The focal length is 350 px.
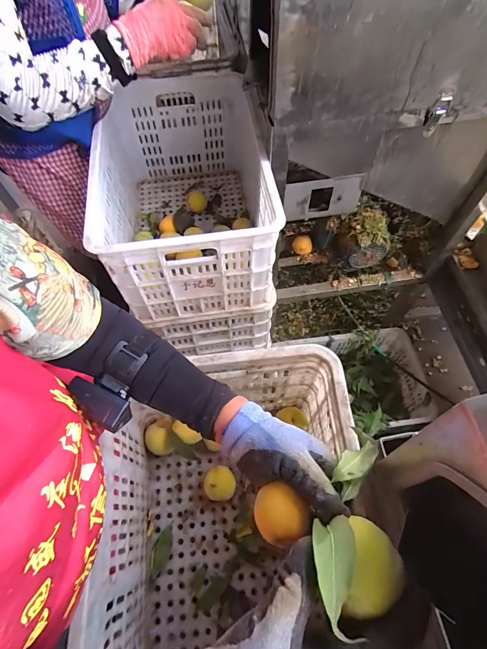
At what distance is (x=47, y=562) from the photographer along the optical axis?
242 millimetres

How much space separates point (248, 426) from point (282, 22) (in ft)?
1.81

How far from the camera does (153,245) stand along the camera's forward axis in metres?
0.61

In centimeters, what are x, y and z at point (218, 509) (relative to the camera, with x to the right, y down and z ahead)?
(-4.8, 35.1, 65.9)

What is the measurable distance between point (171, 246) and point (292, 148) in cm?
32.6

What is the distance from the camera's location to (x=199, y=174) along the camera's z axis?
1072 millimetres

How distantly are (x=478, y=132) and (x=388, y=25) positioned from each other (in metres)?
0.37

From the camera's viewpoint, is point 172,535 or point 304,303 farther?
point 304,303

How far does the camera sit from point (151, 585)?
0.60 metres

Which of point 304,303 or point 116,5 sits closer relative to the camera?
point 116,5

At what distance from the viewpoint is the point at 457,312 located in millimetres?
1227

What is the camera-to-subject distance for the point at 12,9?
511 millimetres

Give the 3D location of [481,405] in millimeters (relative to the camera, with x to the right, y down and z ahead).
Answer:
(130, 45, 191)

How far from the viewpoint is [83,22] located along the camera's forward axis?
629 mm

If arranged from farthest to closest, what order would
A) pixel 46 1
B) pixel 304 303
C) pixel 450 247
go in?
pixel 304 303 → pixel 450 247 → pixel 46 1

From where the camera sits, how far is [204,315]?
86.9cm

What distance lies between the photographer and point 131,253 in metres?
0.62

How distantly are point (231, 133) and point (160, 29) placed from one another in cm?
43.4

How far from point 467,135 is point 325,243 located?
0.52 meters

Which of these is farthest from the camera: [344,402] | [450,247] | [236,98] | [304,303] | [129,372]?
[304,303]

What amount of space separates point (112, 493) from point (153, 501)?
21.5 centimetres

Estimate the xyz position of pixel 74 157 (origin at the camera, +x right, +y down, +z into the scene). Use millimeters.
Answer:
(-382, -377, 786)

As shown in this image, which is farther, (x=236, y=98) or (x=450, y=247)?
(x=450, y=247)
